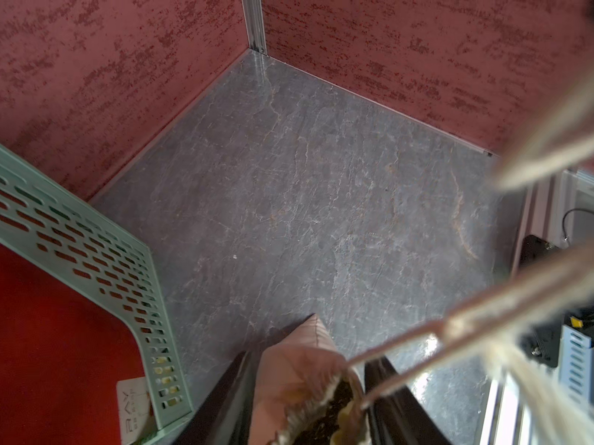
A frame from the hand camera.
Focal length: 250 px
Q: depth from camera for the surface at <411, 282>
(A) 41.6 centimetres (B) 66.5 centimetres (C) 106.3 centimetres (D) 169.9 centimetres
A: (A) 41.6 centimetres
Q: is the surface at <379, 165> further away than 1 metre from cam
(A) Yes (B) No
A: (B) No
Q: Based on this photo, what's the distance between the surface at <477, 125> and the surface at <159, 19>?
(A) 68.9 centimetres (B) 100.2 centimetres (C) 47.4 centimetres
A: (A) 68.9 centimetres
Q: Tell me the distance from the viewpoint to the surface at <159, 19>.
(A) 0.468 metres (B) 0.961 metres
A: (A) 0.468 metres
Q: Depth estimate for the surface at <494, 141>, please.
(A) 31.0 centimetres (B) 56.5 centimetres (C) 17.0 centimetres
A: (B) 56.5 centimetres
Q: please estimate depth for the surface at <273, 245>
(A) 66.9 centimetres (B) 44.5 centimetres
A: (B) 44.5 centimetres
